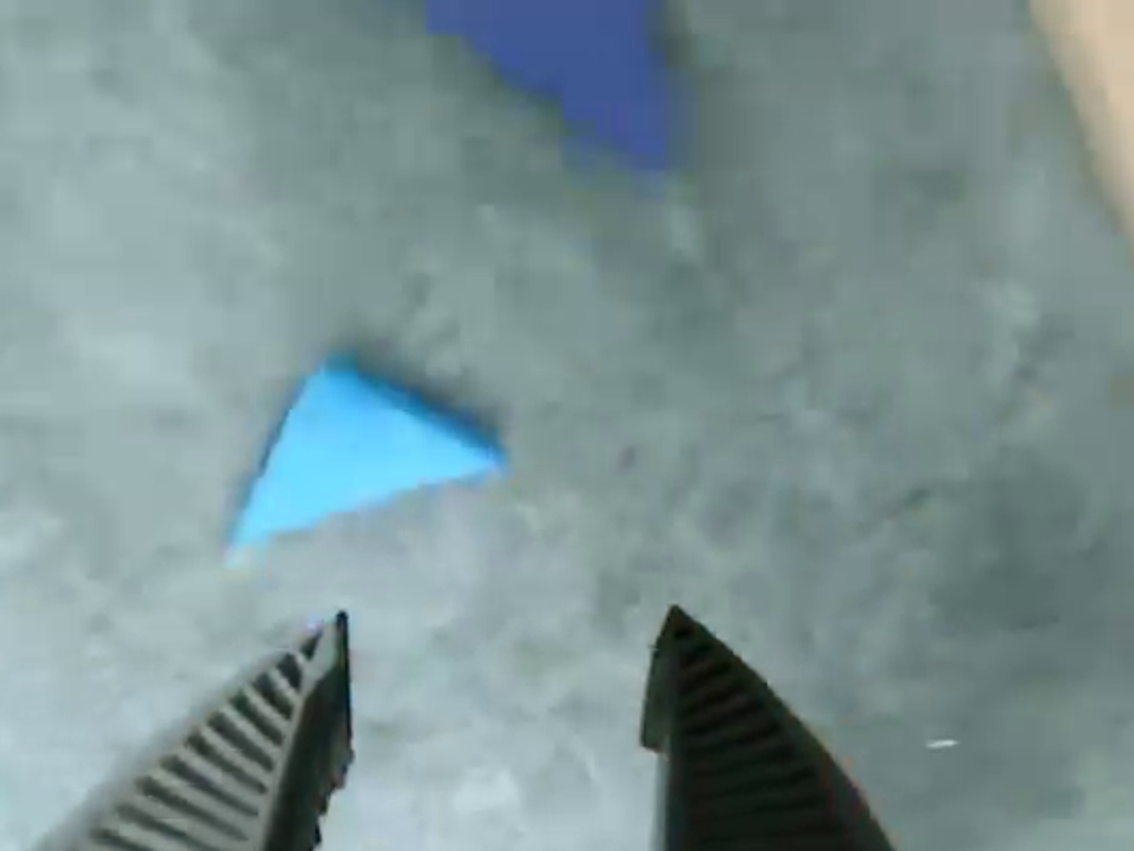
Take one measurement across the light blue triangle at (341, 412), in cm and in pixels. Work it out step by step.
Physical span ≈ 2.6 cm
Edges: (325, 358), (369, 503)
Span in the image = √((369 − 325)² + (503 − 358)²) = 152 px
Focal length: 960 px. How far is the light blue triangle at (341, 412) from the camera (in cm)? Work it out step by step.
Depth = focal length × physical span / span in the image = 960 × 2.6 / 152 = 16.4 cm
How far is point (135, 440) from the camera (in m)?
0.165
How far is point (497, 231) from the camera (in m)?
0.154
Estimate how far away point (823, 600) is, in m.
0.180
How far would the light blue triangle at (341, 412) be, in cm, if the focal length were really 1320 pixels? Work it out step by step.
Depth = focal length × physical span / span in the image = 1320 × 2.6 / 152 = 22.6 cm
